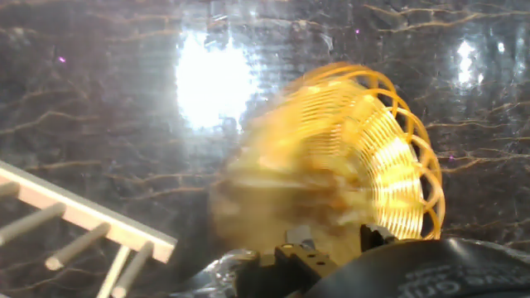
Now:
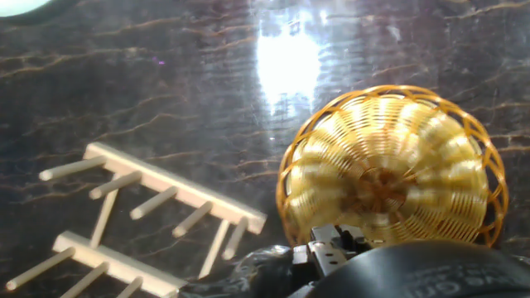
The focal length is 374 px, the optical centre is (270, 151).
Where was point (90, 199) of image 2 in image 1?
out of view
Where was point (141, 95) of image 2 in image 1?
[25, 88]
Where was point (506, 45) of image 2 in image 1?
[435, 64]
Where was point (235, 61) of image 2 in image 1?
[149, 55]
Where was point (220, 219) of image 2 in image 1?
[119, 245]
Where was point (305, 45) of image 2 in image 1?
[233, 45]
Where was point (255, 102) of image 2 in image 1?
[170, 105]
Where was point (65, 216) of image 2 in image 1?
out of view
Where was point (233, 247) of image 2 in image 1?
[126, 280]
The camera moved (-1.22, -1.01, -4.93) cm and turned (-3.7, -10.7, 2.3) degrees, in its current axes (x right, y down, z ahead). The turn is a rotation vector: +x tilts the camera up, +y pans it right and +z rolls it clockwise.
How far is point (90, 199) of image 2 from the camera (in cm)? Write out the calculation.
Same point in image 1: out of view, so can't triangulate
Depth by eye ≈ 44.0 cm
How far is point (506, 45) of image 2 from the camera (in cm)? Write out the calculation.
Same point in image 1: (435, 64)
Lens distortion: small
Without the rotation = (435, 64) rotated by (3.7, 10.7, -2.3) degrees = (527, 18)
Parallax in y = 18 - 45 = -27 px
Pixels from centre = 18 - 151 = -133 px
Depth = (focal length × move down - pixels from centre × move ahead) / parallax = (374 × (-1.01) - (-133) × (-4.93)) / (-27) = (-377.74 - 655.69) / (-27) = -1033.43 / (-27) = 38.3 cm
